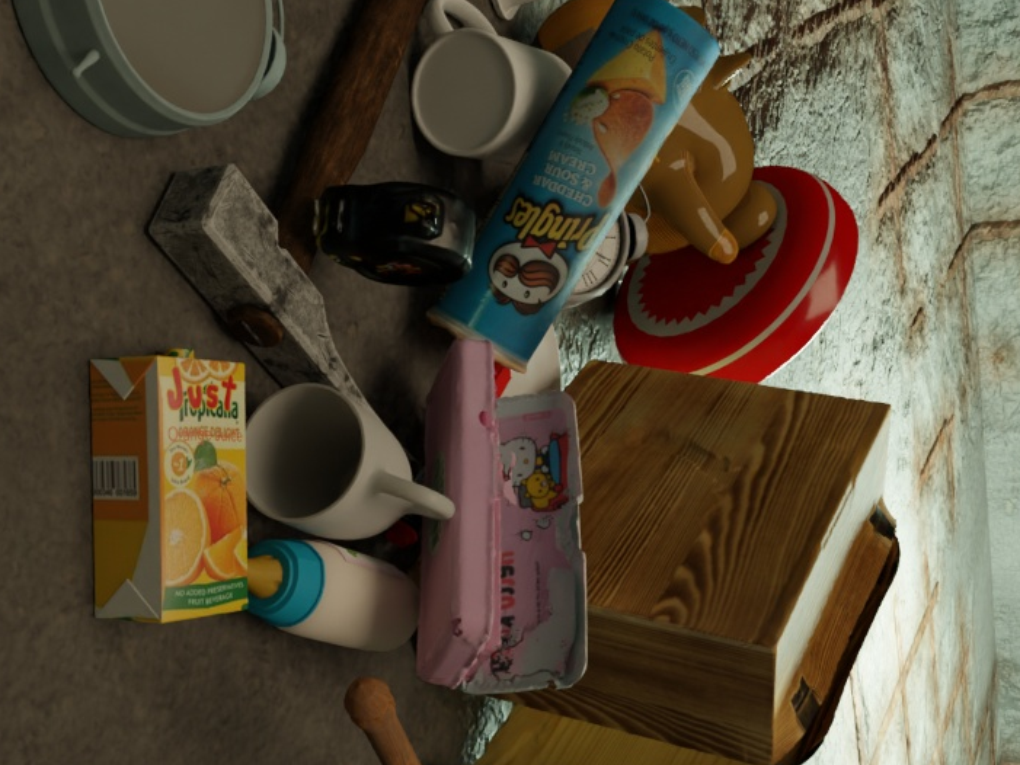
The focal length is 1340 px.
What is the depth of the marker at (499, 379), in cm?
82.8
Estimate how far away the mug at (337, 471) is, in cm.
69.1
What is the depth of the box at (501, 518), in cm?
75.3
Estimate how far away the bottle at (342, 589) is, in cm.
69.8
